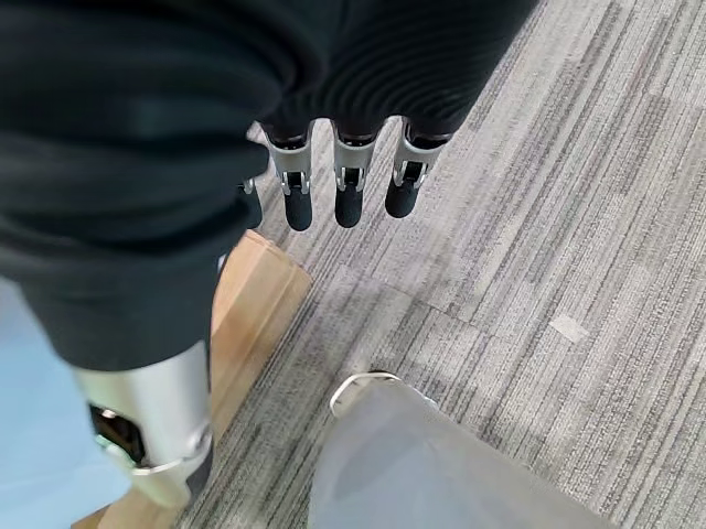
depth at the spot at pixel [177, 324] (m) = 0.06
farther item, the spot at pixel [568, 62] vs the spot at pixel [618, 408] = spot at pixel [568, 62]
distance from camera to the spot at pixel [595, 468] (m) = 0.45
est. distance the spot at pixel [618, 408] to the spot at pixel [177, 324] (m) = 0.59
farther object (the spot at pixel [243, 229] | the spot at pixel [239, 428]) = spot at pixel [239, 428]
